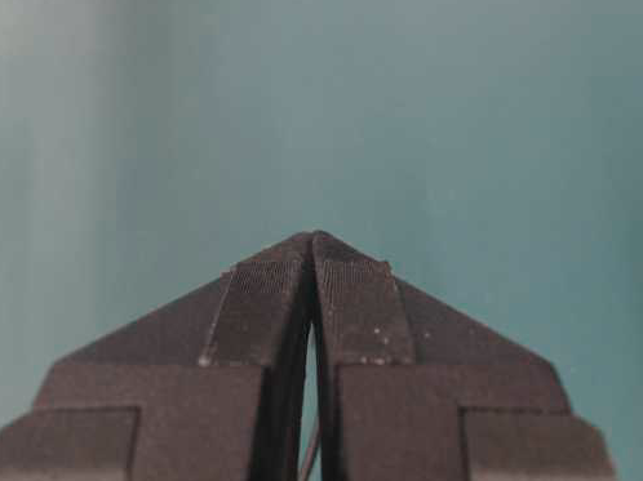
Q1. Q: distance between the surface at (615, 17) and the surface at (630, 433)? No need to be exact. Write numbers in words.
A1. fifteen centimetres

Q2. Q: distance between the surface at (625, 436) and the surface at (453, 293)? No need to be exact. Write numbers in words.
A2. seven centimetres

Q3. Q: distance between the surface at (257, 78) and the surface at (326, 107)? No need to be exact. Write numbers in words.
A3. three centimetres

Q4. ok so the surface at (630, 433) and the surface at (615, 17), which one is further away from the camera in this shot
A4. the surface at (615, 17)

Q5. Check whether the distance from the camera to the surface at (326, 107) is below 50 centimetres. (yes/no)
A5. yes

